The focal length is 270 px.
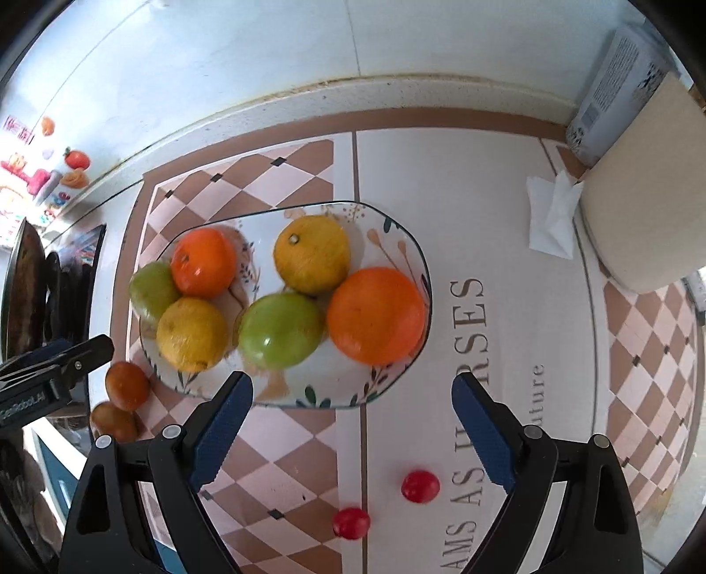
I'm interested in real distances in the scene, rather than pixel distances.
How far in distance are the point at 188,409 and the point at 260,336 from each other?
0.15m

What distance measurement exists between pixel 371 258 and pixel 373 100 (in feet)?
0.64

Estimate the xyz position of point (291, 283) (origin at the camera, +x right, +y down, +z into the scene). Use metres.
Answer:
(-0.042, -0.012, 0.188)

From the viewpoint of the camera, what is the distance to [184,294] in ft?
0.67

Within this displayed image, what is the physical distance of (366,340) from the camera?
161 millimetres

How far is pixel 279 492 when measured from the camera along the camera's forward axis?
0.20 meters

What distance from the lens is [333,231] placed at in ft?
0.59

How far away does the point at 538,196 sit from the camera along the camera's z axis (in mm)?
201

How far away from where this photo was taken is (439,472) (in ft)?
0.61

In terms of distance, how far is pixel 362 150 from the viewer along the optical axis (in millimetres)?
256

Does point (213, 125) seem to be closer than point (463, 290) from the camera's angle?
No

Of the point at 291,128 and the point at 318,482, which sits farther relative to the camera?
the point at 291,128

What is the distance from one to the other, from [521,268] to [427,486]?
199 mm

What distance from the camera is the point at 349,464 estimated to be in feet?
0.65

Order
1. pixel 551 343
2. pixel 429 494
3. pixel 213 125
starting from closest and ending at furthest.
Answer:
pixel 429 494
pixel 551 343
pixel 213 125

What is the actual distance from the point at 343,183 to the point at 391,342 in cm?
16.8

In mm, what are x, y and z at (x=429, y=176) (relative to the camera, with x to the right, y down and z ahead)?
(77, -120, 239)

